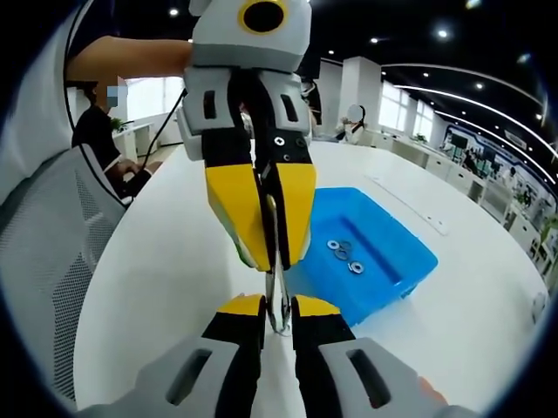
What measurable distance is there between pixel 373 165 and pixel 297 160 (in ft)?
2.09

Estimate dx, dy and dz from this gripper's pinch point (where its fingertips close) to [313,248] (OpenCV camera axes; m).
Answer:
(0.026, -0.029, 0.041)

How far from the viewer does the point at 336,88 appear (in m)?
3.76

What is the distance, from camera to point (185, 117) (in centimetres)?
7.6

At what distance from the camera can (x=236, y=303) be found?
87 millimetres

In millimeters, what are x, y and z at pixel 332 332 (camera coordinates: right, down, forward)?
(22, 50, 64)

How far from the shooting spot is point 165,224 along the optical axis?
238mm

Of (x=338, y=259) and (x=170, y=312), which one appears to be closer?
(x=170, y=312)

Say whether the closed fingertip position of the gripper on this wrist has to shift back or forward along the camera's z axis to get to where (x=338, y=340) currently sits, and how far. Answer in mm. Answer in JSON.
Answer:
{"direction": "back", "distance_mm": 67}

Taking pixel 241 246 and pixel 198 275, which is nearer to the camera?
pixel 241 246

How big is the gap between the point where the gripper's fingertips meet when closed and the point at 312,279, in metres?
0.05

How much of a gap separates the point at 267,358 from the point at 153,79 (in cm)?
520.6

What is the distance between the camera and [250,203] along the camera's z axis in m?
0.07

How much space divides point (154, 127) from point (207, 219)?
4.66m

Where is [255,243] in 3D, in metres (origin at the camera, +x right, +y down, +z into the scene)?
(-0.010, 0.012, 0.073)

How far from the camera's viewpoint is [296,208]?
81 mm

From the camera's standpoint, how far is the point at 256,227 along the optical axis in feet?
0.24

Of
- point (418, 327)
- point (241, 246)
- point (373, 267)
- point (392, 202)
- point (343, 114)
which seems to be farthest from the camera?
point (343, 114)

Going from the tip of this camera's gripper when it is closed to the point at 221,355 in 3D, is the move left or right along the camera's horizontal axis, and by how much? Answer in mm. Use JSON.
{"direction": "left", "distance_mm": 24}

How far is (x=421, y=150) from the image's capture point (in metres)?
2.04

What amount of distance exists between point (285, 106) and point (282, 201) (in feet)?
0.20

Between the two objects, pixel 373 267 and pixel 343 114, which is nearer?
pixel 373 267

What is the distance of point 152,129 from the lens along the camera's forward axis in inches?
120.95

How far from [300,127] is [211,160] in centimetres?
5.3

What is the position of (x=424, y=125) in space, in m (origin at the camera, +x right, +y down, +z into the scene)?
(4.638, -2.832, 4.112)

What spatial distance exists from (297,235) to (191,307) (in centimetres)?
13.2

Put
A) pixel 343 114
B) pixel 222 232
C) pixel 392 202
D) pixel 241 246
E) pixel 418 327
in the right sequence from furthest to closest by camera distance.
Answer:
pixel 343 114, pixel 392 202, pixel 222 232, pixel 418 327, pixel 241 246
